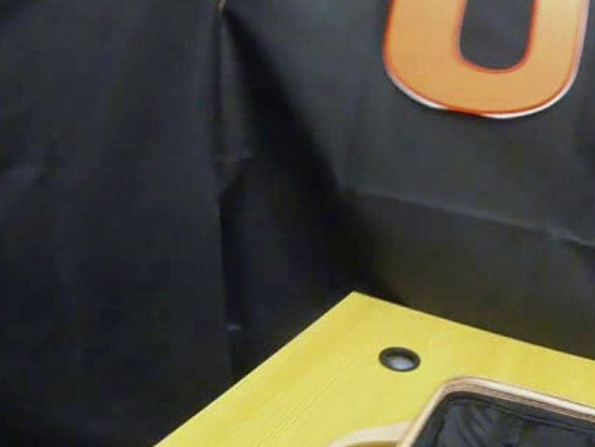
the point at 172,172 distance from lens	618 millimeters
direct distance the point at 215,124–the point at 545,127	432 millimeters
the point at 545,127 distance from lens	485 millimeters
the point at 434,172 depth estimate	574 millimeters
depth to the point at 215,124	636 millimeters
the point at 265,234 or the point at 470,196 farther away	the point at 265,234
